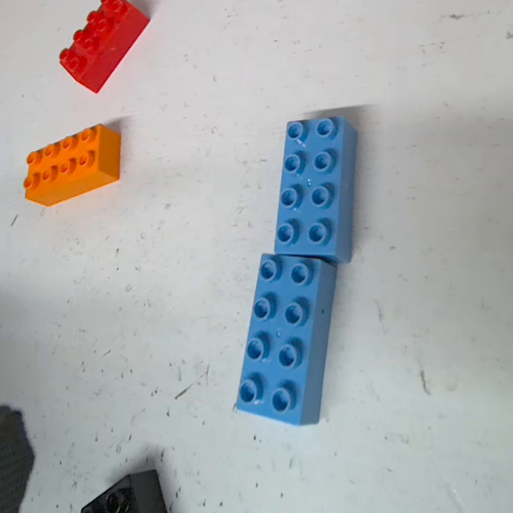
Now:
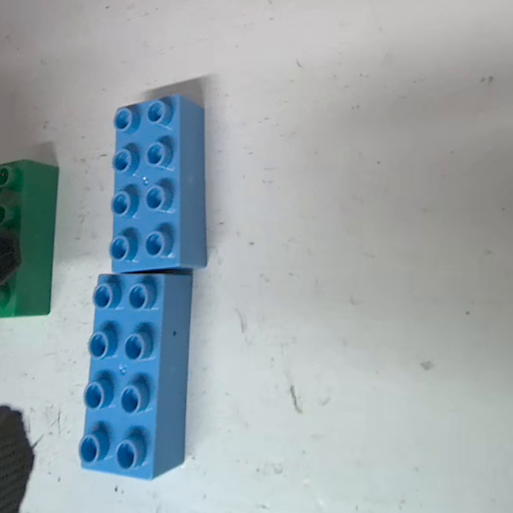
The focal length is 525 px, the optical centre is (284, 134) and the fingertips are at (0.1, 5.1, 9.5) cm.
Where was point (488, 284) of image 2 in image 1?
out of view
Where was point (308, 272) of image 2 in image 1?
[443, 278]
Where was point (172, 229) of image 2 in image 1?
[331, 224]
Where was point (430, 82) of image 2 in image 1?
out of view
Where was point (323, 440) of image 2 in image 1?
[448, 420]
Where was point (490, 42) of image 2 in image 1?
out of view
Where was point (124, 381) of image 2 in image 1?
[281, 342]
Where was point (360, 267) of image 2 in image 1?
[491, 279]
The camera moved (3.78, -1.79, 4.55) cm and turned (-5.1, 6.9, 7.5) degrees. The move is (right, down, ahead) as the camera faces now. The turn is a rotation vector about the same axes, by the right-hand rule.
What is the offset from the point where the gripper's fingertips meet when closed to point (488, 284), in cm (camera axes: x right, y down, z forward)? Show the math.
Match in image 1: out of view, so can't triangulate
Depth ~ 16.8 cm
Right of the camera ~ 6.5 cm
Down from the camera ~ 4.5 cm
Offset = (right, down, depth) - fingertips = (6.5, 4.5, 16.8) - (0.1, 5.1, 9.5) = (6.4, -0.6, 7.3) cm
Between the fingers? no
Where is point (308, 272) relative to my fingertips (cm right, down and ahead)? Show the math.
Match in image 1: (443, 278)
Lens distortion: small
Without the rotation = (443, 278) rotated by (5.1, -6.9, -7.5) degrees = (387, 209)
Parallax in x = 387 - 308 = 79 px
Pixels from centre = 387 - 284 = 103 px
Depth = (focal length * move right - pixels from centre * move ahead) / parallax = (525 * 3.78 - 103 * 4.55) / 79 = (1984.5 - 468.65) / 79 = 1515.85 / 79 = 19.2 cm
Right of the camera ~ 0.9 cm
Down from the camera ~ 4.7 cm
Offset = (right, down, depth) - fingertips = (0.9, 4.7, 19.2) - (0.1, 5.1, 9.5) = (0.8, -0.4, 9.7) cm
Between the fingers? no
